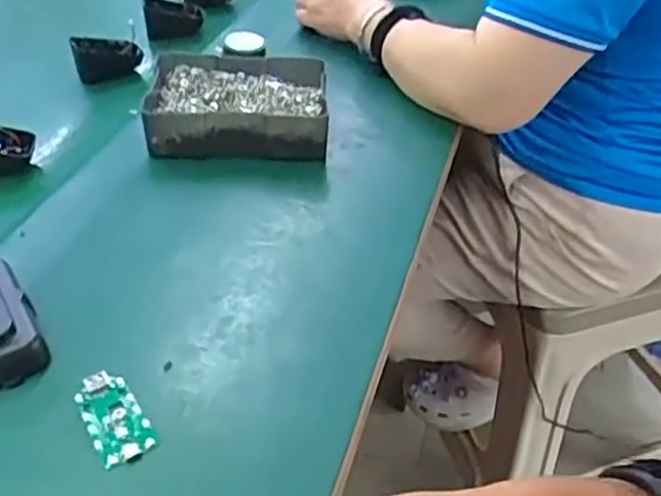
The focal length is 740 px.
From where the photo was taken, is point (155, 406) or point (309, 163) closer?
point (155, 406)

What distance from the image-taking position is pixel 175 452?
0.430 metres

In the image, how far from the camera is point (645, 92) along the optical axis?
72.1 cm

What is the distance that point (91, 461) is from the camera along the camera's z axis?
1.370 ft

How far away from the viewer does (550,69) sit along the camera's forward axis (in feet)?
2.226

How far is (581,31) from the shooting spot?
0.658 metres

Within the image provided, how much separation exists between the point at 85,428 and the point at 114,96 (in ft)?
1.476

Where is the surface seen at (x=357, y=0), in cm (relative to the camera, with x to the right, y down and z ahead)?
(3.0, -27.1, 80.1)

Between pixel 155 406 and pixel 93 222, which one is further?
pixel 93 222

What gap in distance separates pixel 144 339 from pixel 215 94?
301mm

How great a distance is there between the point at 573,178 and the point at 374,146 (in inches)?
9.76

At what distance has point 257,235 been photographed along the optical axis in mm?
577

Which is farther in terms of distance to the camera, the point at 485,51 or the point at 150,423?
the point at 485,51

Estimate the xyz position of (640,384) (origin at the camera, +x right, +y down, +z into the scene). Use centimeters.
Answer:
(56.9, 25.0, 133.2)

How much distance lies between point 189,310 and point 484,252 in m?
0.434

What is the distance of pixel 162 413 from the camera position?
44.4 cm

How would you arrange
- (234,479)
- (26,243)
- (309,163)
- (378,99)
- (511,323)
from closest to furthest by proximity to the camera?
(234,479) → (26,243) → (309,163) → (378,99) → (511,323)

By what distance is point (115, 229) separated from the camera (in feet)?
1.869

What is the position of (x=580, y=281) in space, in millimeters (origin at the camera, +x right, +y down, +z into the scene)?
(282, 37, 818)

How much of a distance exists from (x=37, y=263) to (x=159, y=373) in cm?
13.6

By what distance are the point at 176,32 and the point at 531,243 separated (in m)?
0.490

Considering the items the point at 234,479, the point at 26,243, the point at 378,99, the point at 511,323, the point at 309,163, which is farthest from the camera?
the point at 511,323

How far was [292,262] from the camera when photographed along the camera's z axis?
554 millimetres
